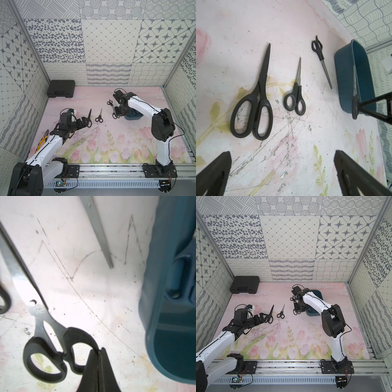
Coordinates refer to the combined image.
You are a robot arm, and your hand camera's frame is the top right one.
**Which side of the fingers is the large black scissors at pixel [258, 94] on, and how far over, in centimetres?**
Left 4.3 centimeters.

**Robot, how far are your fingertips from the small scissors at pixel [295, 94], in centimetres?**
15.9 centimeters.

**How far is the large black scissors at pixel [258, 94] beyond where the jaws currently end, along the gripper axis, in centimetres?**
11.4 centimeters.

